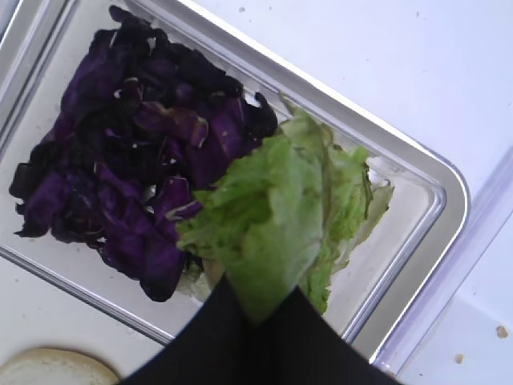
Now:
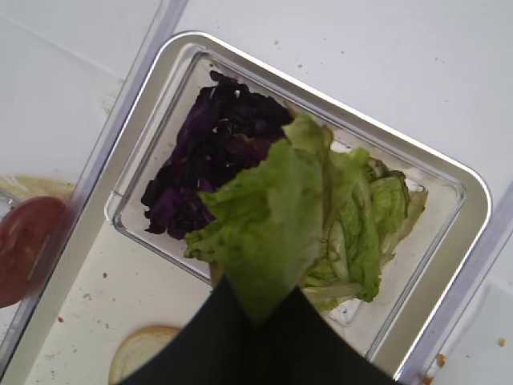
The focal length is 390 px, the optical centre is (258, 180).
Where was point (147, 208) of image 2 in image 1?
[21, 201]
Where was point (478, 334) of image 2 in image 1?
[435, 350]
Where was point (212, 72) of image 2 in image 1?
[112, 8]
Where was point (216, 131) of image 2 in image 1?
[119, 96]
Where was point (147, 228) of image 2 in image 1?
[18, 231]
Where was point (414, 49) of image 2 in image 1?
[391, 0]
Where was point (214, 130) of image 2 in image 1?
[116, 94]
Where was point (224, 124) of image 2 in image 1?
[131, 86]
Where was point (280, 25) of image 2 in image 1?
out of view
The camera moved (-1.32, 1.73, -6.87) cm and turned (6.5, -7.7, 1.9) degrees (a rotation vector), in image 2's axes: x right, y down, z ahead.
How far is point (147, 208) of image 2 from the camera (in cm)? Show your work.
Match in image 1: (21, 201)
Lens distortion: small
Without the rotation = (21, 201) rotated by (-6.5, 7.7, -1.9) degrees = (87, 250)
Disparity in x = 87 - 147 = -60 px
Pixels from centre = 87 - 258 = -171 px
Depth = (focal length · move right - pixels from centre · move ahead) / disparity = (390 · (-1.32) - (-171) · (-6.87)) / (-60) = (-514.8 - 1174.77) / (-60) = -1689.57 / (-60) = 28.2 cm
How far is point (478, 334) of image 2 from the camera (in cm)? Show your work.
Match in image 1: (435, 350)
Lens distortion: small
Without the rotation = (435, 350) rotated by (-6.5, 7.7, -1.9) degrees = (524, 414)
Disparity in y = 414 - 334 = 80 px
Pixels from centre = 414 - 180 = 234 px
Depth = (focal length · move down - pixels from centre · move ahead) / disparity = (390 · 1.73 - 234 · (-6.87)) / 80 = (674.7 - (-1607.58)) / 80 = 2282.28 / 80 = 28.5 cm
